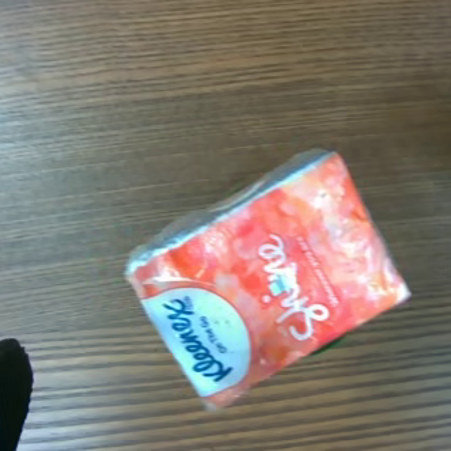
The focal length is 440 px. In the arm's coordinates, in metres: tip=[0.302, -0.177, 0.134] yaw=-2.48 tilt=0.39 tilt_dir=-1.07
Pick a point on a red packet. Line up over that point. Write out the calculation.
Red packet: pixel (264, 275)
Going straight down, the gripper lands at: (249, 316)
Gap right in the picture: about 0.004 m
Gap up in the picture: about 0.012 m
Picture right, in the arm's axes = (cos(yaw), sin(yaw)) = (cos(-2.48), sin(-2.48)) = (-0.789, -0.614)
Picture up, in the arm's axes = (-sin(yaw), cos(yaw)) = (0.614, -0.789)
Move = gap right * picture right + gap up * picture up = 0.004 * (-0.789, -0.614) + 0.012 * (0.614, -0.789) = (0.004, -0.012) m
Target = tip + move = (0.302, -0.177) + (0.004, -0.012) = (0.306, -0.189) m
Distance to move = sqrt(0.004^2 + (-0.012)^2) = 0.013 m
Lined up to begin with (within 0.02 m)? 0.013 < 0.02, so yes
